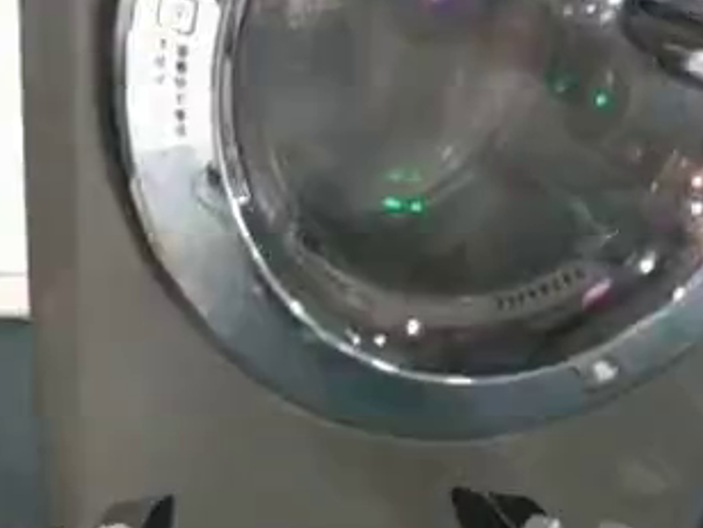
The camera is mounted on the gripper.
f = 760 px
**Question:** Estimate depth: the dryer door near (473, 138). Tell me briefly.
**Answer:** Maybe 65.6 centimetres.

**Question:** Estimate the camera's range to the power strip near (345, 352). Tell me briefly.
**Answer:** I can't tell, because I don't see any power strip.

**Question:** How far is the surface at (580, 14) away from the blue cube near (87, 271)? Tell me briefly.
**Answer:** I don't see the blue cube anywhere in the frame.

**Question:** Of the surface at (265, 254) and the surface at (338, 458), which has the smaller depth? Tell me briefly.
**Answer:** The surface at (265, 254), it seems.

